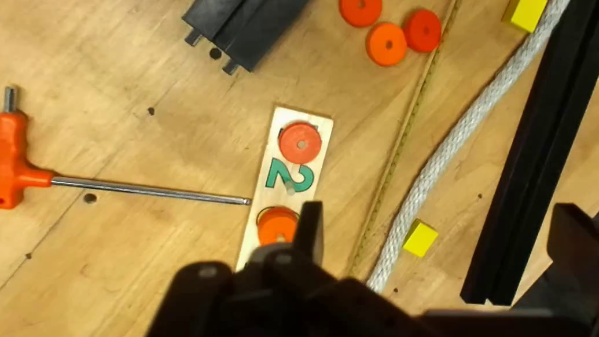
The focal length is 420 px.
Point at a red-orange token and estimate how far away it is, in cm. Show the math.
Pixel: (292, 150)
Opposite edges: (280, 150), (319, 134)
Apparent span = √((319 − 280)² + (150 − 134)²) = 42 px
Actual span ≈ 3.6 cm
Distance = focal length × actual span / apparent span = 420 × 3.6 / 42 = 36.0 cm
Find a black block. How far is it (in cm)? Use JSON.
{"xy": [270, 2], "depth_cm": 33.1}
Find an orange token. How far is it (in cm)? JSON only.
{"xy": [275, 224], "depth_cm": 37.1}
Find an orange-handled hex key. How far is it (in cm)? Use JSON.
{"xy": [147, 189], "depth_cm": 35.5}
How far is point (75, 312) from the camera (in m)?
0.375
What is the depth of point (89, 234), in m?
0.359
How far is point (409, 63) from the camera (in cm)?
39.2
